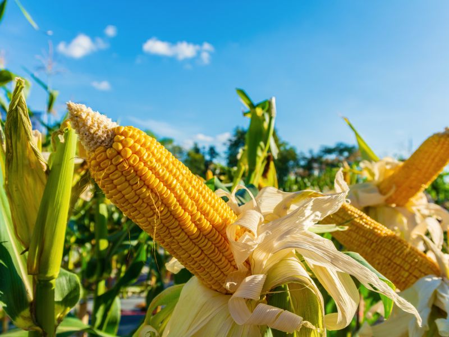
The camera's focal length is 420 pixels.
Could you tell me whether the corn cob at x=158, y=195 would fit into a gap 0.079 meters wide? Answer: yes
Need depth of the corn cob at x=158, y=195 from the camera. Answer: Close to 29.9 centimeters.
